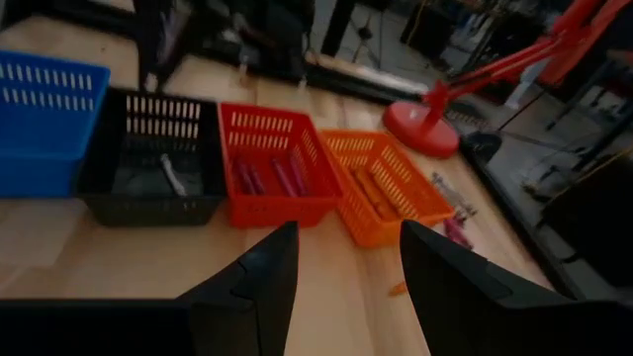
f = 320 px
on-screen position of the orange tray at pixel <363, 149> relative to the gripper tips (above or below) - above
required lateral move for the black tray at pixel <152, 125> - left
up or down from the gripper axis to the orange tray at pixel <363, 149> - down
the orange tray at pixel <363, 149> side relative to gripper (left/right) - right
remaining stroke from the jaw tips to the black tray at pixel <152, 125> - 25 centimeters
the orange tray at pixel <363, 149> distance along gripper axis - 33 centimeters
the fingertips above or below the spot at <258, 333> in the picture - above
